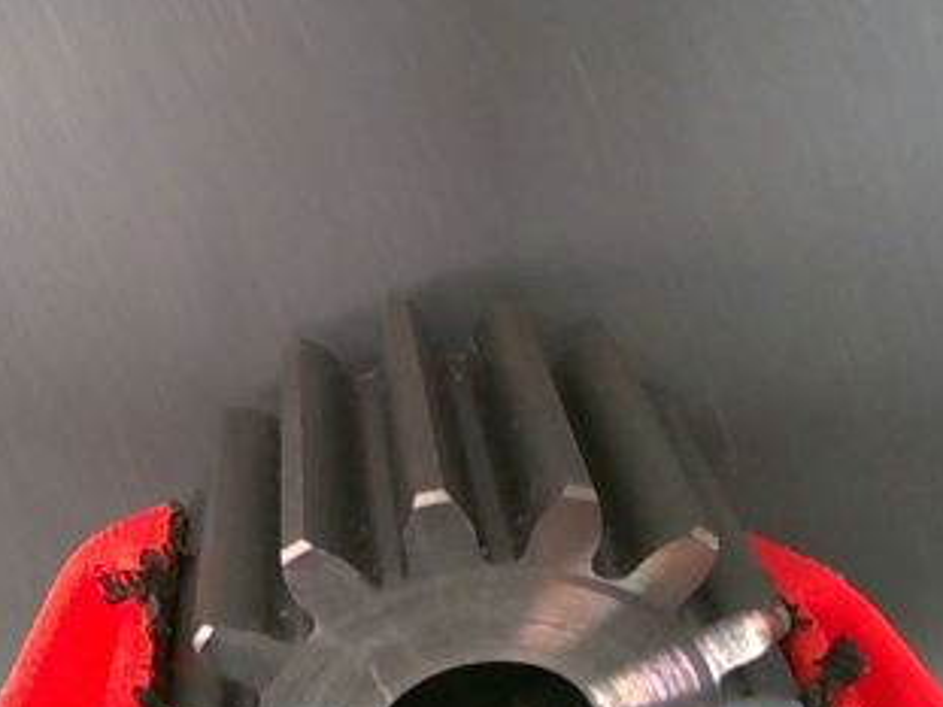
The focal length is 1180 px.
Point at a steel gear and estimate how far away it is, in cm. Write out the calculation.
Pixel: (483, 614)
Edge pixels: (187, 619), (782, 636)
Size in pixels = √((782 - 187)² + (636 - 619)²) = 595 px
Physical size ≈ 3.8 cm
Distance = focal length × physical size / size in pixels = 1180 × 3.8 / 595 = 7.5 cm
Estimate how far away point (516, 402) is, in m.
0.082
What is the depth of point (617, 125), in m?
0.087
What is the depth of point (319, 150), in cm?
8.6
